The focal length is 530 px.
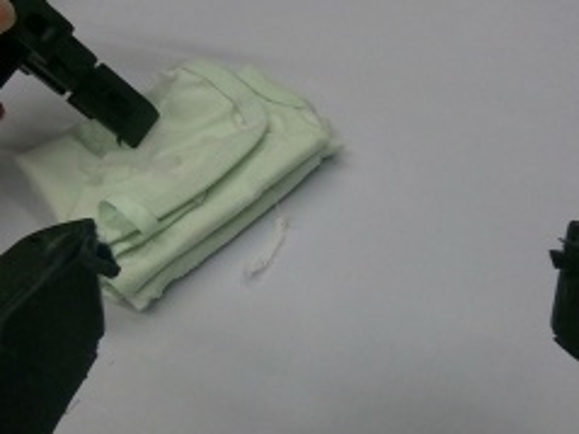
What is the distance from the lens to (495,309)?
20.2 cm

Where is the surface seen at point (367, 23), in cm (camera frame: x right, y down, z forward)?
(5.2, -13.0, 35.1)

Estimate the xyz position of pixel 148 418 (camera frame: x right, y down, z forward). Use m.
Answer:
(-0.049, 0.069, 0.181)

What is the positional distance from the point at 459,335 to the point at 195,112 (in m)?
0.165

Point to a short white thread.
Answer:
(270, 248)

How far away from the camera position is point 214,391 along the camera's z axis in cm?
18.7

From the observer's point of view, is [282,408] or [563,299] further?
[282,408]

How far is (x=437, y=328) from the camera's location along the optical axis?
19.7 centimetres

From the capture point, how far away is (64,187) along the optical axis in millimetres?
245

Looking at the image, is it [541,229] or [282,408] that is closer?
[282,408]

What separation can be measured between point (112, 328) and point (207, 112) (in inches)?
4.63

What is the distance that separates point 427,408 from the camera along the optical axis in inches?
7.00

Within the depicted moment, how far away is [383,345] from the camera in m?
0.194

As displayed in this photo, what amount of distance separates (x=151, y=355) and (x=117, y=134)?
0.109m

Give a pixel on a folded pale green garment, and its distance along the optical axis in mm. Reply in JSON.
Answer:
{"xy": [221, 156], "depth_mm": 238}

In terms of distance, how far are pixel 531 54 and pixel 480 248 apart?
0.158 m

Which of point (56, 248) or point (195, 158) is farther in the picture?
point (195, 158)

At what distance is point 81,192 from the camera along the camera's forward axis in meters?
0.240

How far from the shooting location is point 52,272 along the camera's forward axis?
0.075 m
